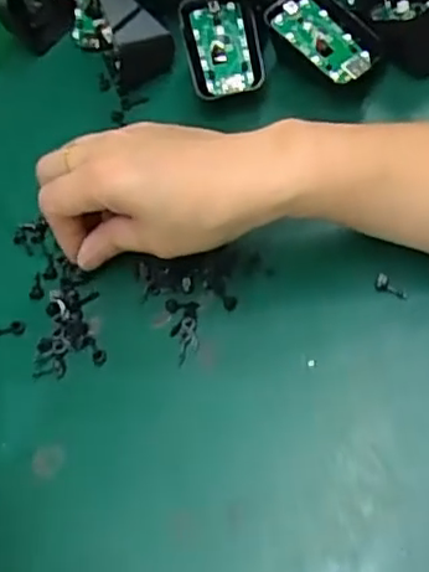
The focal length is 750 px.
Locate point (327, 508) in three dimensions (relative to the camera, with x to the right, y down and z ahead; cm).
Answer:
(5.0, 9.8, 33.4)

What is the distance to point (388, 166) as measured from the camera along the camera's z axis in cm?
32.9

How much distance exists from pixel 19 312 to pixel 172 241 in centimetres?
10.7

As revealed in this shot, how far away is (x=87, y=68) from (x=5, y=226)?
12.9 cm

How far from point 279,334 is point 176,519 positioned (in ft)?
0.327

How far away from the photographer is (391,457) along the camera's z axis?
34.3 centimetres

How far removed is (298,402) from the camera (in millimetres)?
365

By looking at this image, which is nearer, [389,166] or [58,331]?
[389,166]

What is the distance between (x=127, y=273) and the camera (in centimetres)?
41.1

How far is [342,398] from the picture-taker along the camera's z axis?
1.186 ft

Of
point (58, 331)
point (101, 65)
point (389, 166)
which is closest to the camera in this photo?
point (389, 166)

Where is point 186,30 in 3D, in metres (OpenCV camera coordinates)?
(-0.017, -0.159, 0.465)

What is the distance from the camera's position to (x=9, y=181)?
1.517 ft

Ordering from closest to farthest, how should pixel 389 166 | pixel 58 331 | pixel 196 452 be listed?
pixel 389 166 → pixel 196 452 → pixel 58 331

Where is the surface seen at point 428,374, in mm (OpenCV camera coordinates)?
(104, 43, 359)

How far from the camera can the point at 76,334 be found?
0.398 metres

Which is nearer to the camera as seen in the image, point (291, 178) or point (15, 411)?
point (291, 178)

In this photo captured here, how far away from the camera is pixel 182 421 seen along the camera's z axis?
1.214 feet

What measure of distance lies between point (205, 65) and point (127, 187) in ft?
0.489

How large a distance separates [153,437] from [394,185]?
165 millimetres

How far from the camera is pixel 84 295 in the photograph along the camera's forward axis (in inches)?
16.08

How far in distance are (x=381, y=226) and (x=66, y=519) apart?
198 mm

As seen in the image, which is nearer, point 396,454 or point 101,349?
point 396,454
